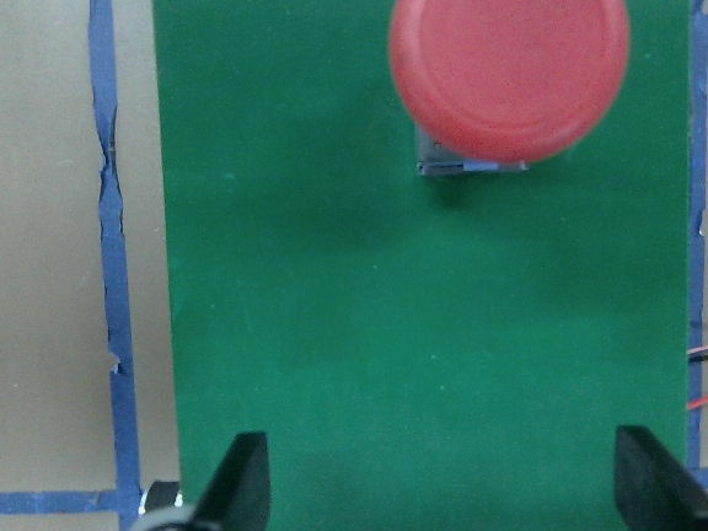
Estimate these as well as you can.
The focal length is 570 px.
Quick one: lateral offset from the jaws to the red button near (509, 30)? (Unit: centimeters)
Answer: right by 1.0 cm
